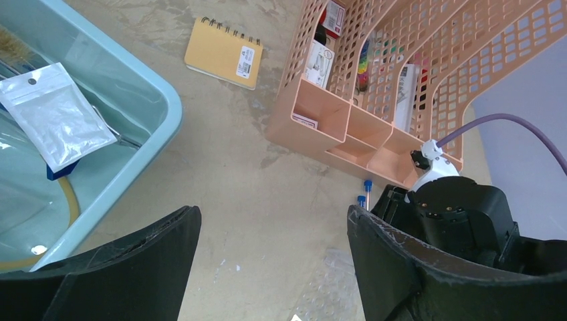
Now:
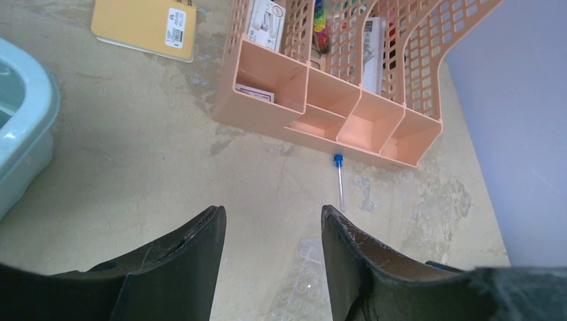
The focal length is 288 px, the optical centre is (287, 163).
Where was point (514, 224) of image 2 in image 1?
hidden
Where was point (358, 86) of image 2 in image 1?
[390, 123]
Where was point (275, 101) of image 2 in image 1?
[318, 128]
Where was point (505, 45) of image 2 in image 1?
[530, 97]
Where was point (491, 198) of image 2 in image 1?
hidden
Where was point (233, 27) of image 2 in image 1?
[290, 65]
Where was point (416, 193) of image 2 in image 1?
hidden
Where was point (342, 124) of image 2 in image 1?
[373, 154]
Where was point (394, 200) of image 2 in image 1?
hidden
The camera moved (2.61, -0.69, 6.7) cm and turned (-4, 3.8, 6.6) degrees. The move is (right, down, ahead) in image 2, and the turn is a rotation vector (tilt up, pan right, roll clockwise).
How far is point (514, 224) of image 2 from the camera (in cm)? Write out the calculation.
Match in image 1: hidden, so can't triangulate
Depth ≈ 60.1 cm
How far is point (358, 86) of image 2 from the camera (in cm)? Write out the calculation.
Match in image 1: (390, 123)
Lens distortion: small
With the camera's turn undone = (390, 123) rotated by (4, -3.8, -6.6) degrees = (364, 93)
Shift in y = 93 - 86 = 7 px, too small to triangulate
Depth ≈ 37.0 cm
